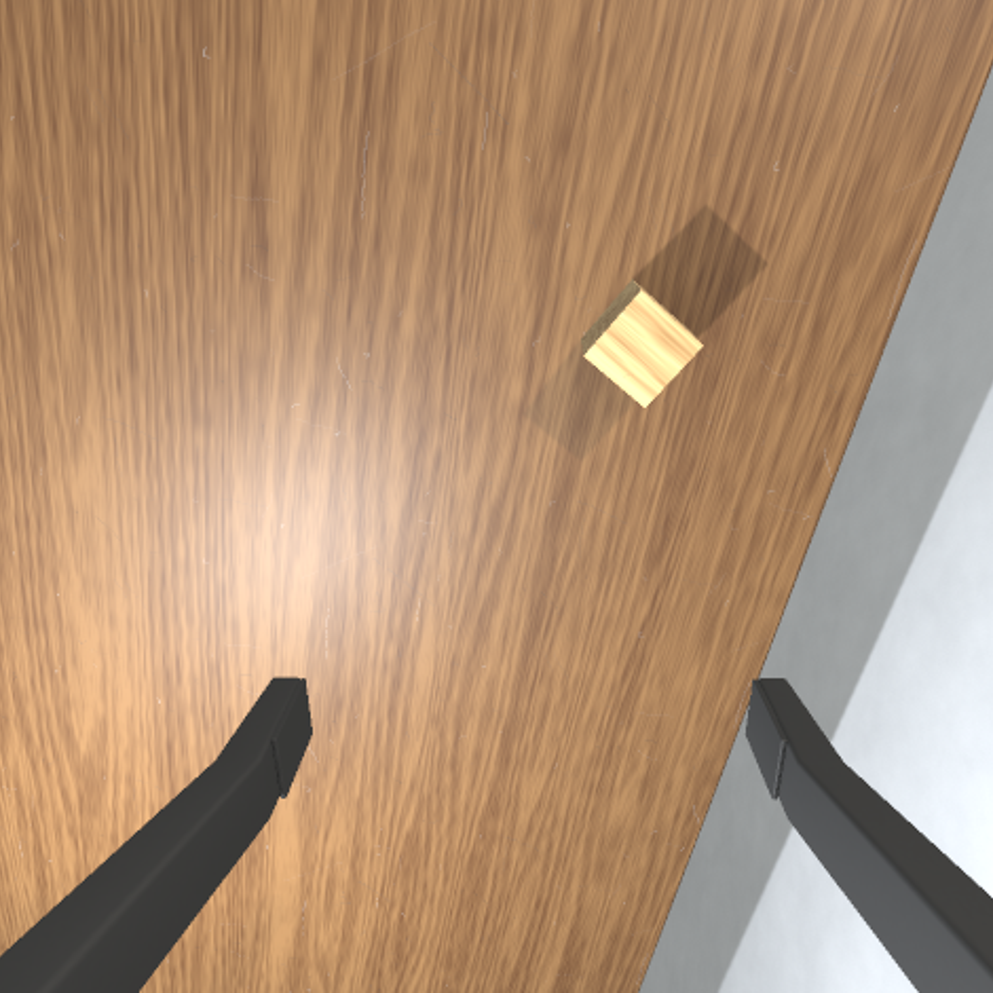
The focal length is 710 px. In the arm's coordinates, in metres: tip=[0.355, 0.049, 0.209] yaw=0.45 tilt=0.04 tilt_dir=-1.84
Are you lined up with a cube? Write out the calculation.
Cube: at (639, 345)
Where the gripper would land: (541, 405)
Gap right in the picture ≈ 0.037 m
Gap up in the picture ≈ 0.033 m
Picture right, in the arm's axes = (cos(yaw), sin(yaw)) = (cos(0.45), sin(0.45)) = (0.900, 0.435)
Picture up, in the arm's axes = (-sin(yaw), cos(yaw)) = (-0.435, 0.900)
Move = gap right * picture right + gap up * picture up = 0.037 * (0.900, 0.435) + 0.033 * (-0.435, 0.900) = (0.019, 0.046) m
New position = tip + move = (0.355, 0.049) + (0.019, 0.046) = (0.374, 0.095) m
Length of the move = sqrt(0.019^2 + 0.046^2) = 0.050 m
Lined up (within 0.02 m)? 0.050 >= 0.02, so no
